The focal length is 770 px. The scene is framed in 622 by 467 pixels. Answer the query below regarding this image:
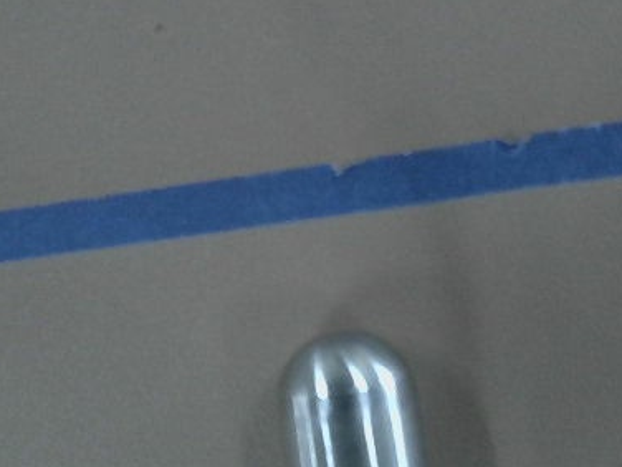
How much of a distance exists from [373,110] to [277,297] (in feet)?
0.130

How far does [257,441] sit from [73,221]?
0.055 metres

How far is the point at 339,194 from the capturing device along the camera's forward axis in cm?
14.6

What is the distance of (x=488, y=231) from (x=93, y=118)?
7.8 cm

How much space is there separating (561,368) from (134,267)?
8.4 centimetres

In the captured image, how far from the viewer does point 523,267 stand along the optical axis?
14.3 centimetres

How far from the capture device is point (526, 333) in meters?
0.143

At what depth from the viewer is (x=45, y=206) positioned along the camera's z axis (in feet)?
0.495

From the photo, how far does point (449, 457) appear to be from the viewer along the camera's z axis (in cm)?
14.5

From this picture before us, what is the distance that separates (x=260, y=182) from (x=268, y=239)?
1.1cm

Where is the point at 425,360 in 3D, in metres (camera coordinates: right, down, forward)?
(0.022, 0.024, 0.145)

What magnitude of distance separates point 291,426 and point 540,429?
0.047 metres

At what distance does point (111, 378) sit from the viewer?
15.1cm

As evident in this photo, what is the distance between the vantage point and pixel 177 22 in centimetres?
14.7

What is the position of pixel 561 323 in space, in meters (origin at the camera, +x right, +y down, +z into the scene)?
(0.047, 0.017, 0.143)

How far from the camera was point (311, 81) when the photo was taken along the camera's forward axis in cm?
14.5

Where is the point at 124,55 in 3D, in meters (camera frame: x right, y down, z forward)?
(-0.035, -0.033, 0.148)

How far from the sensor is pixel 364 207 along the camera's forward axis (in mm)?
145
